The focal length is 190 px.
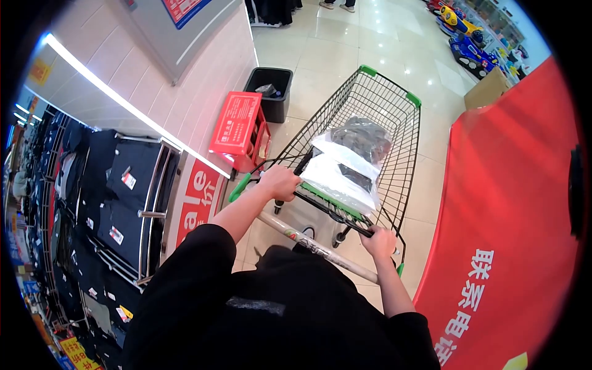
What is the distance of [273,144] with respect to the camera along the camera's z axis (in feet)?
4.576

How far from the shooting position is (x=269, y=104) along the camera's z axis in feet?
4.063

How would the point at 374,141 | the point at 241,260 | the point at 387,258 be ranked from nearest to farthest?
the point at 387,258 → the point at 374,141 → the point at 241,260

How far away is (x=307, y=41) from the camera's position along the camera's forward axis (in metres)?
1.451

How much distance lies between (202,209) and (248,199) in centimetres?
66.7

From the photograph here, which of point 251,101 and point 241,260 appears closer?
point 251,101

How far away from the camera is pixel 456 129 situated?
4.220ft

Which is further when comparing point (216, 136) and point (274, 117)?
point (274, 117)

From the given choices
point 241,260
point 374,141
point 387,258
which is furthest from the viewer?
point 241,260

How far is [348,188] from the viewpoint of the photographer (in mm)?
774

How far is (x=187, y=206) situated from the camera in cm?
81.1

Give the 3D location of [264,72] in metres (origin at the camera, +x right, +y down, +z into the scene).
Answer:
(-0.220, -0.868, 1.176)

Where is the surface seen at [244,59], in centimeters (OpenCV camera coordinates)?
(-31.4, -81.8, 93.7)

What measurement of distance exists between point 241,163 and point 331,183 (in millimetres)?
776

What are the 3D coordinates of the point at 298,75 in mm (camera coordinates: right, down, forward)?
(34, -1067, 1509)

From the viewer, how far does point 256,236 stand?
1.325 metres

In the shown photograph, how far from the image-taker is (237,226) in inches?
14.61

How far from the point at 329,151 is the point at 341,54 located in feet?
4.642

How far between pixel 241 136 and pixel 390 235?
2.528 ft

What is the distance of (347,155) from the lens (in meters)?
0.817

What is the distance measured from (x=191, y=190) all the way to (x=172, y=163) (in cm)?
19.5

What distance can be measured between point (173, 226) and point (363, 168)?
0.882 meters

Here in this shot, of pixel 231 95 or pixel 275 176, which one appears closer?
pixel 275 176
